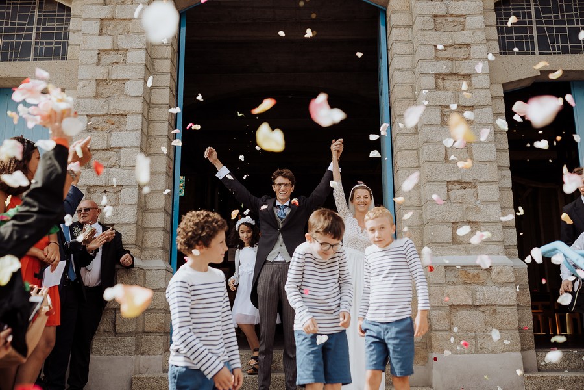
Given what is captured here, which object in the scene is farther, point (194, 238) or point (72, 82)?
point (72, 82)

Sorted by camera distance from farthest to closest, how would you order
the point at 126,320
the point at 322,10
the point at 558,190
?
the point at 558,190 > the point at 322,10 > the point at 126,320

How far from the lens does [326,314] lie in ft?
11.5

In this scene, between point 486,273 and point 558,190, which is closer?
point 486,273

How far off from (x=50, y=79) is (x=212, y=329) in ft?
14.3

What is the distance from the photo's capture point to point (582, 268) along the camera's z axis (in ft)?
10.2

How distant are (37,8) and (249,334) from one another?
4494mm

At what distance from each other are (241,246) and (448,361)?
2.84 m

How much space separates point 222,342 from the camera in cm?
290

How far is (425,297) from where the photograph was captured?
12.1 ft

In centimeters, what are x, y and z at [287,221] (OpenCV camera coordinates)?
(-4, 24, 506)

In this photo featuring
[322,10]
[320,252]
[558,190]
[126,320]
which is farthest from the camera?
[558,190]

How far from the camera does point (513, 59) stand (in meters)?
6.08

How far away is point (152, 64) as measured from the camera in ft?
20.0

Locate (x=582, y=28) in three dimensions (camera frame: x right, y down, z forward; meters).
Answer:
(3.34, -1.91, 6.39)

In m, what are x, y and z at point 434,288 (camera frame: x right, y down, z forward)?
(1.33, 0.88, 5.20)

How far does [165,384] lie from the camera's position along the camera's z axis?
198 inches

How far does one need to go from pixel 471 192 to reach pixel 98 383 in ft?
13.0

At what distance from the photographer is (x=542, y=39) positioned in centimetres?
636

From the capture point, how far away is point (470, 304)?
5172 mm

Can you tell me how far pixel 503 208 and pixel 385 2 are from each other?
2.67m

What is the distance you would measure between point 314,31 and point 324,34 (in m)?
0.18

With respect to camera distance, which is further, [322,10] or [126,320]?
[322,10]
